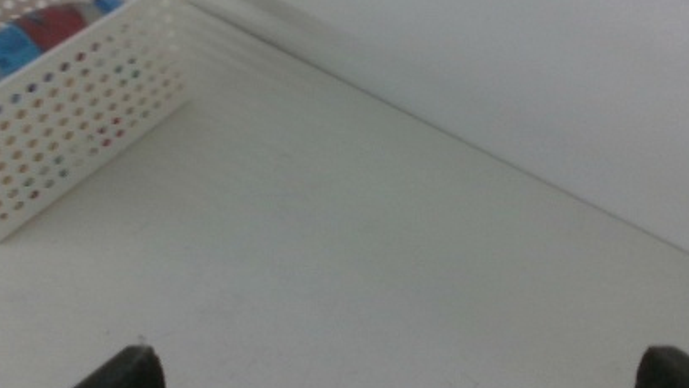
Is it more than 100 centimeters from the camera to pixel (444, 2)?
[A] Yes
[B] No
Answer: B
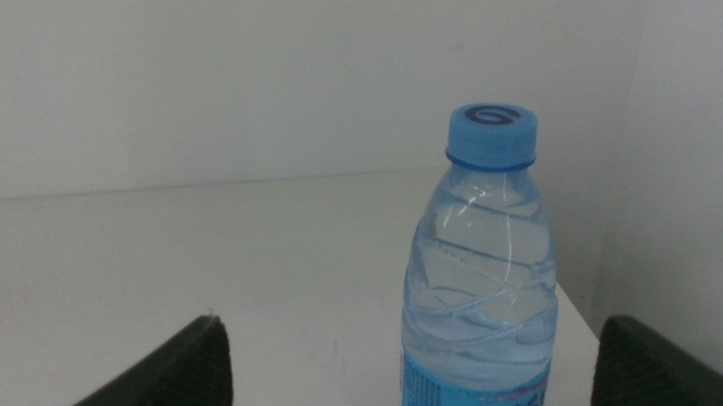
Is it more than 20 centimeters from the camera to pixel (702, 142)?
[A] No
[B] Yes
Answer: B
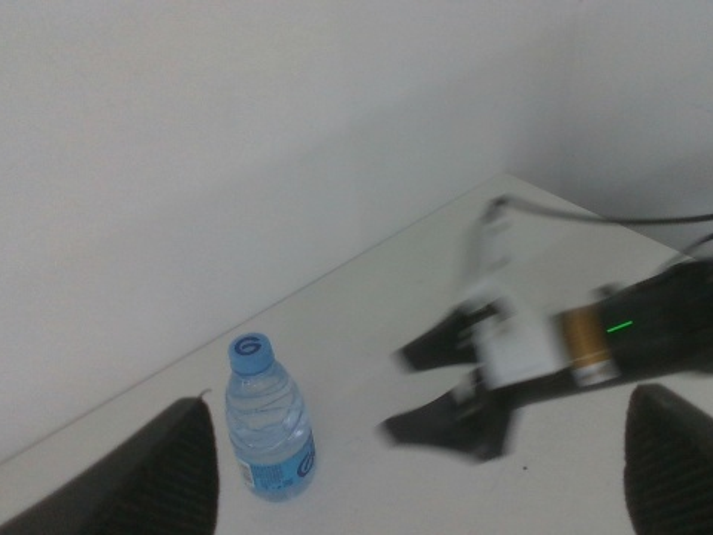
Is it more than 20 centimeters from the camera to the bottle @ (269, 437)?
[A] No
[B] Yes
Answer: B
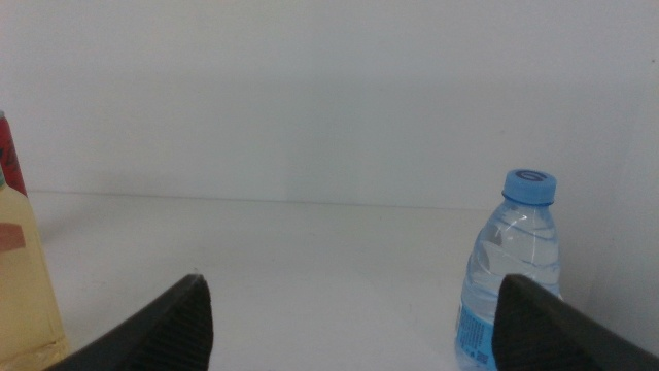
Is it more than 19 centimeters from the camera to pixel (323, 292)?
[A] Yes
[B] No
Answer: A
